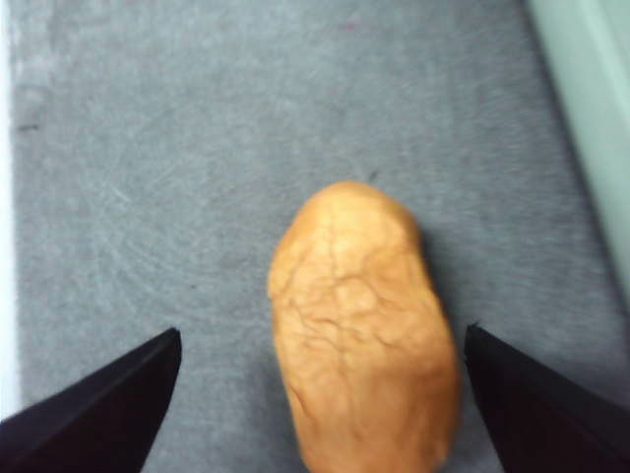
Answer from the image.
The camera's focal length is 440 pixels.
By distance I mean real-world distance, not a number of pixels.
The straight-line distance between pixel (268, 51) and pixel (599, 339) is 170 mm.
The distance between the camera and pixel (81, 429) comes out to 80 mm.
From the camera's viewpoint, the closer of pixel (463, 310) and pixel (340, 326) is pixel (340, 326).
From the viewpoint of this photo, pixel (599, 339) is 157 mm away.
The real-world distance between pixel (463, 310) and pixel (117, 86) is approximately 167 mm.
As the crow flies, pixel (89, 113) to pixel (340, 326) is 144 mm.
